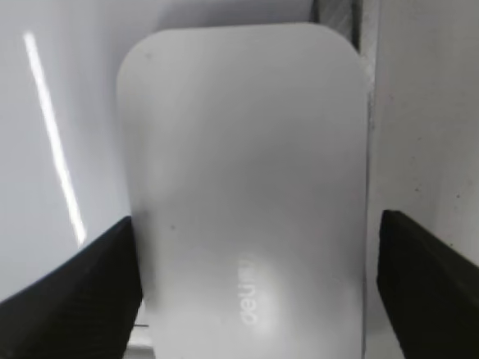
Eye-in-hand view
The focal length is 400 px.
(1) How far off is the eraser from the fingertips in each gripper direction? A rough figure will do. Spell it out.
Solution: Left zero centimetres; up two centimetres; back one centimetre.
